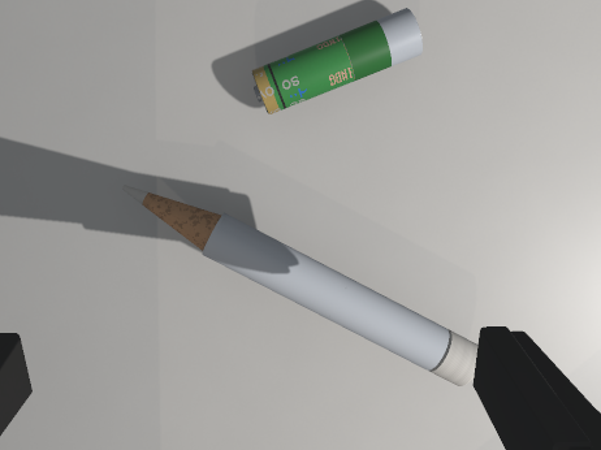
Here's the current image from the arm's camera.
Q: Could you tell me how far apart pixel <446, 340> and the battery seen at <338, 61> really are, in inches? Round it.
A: about 4 inches
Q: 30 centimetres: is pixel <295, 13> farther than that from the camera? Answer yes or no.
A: no
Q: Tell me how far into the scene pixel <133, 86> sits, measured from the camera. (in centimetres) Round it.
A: about 17 centimetres
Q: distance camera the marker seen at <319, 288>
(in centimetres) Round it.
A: about 16 centimetres
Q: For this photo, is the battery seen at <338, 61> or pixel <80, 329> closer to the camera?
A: the battery seen at <338, 61>
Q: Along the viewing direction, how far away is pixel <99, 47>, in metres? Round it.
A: about 0.16 metres
